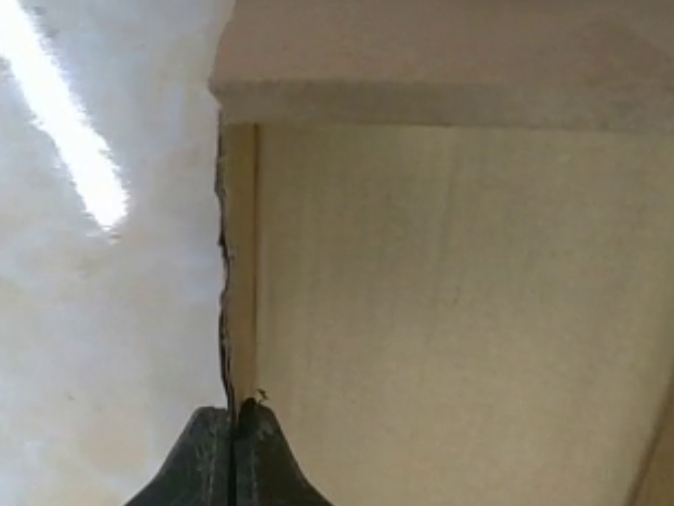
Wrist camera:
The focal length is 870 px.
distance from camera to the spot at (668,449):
188 mm
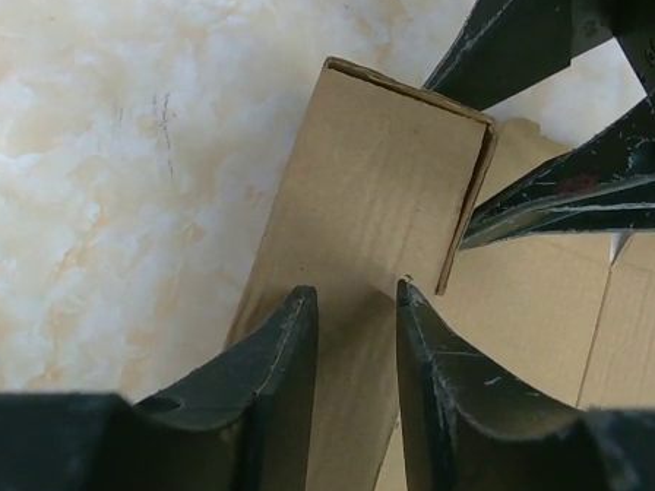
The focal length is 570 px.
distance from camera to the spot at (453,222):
157 mm
